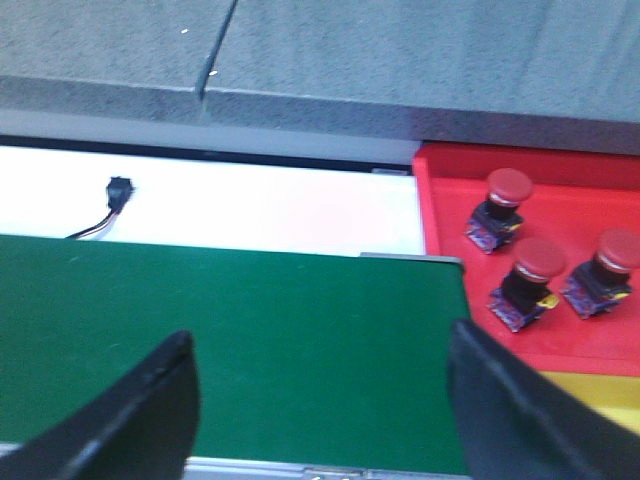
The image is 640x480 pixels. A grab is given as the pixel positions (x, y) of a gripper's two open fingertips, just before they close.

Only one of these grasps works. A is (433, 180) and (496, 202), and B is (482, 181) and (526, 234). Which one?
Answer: B

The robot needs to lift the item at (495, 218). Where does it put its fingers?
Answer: [[468, 194], [534, 219]]

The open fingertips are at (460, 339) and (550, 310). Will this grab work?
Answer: No

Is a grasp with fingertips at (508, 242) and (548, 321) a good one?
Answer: Yes

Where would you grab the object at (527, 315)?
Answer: [[490, 261], [564, 300]]

